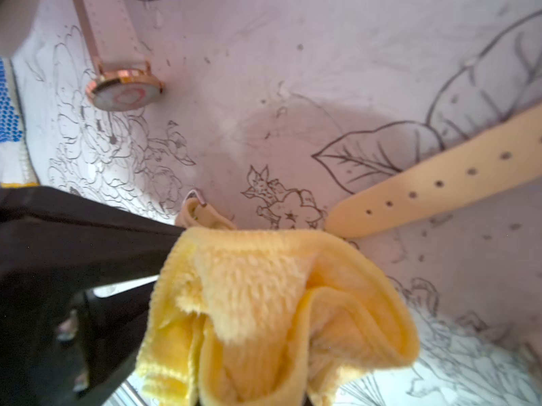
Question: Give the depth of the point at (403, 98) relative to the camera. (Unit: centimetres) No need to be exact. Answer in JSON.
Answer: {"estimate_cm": 7}

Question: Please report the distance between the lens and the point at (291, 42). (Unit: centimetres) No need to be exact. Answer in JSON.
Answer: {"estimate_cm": 8}

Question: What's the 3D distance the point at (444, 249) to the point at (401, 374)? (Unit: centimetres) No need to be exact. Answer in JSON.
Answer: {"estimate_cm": 5}

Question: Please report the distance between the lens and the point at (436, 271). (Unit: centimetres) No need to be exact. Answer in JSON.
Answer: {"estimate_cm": 8}

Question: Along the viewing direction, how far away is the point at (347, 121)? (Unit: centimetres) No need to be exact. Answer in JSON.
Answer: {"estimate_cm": 8}

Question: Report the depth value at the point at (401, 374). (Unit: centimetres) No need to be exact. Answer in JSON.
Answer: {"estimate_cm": 10}

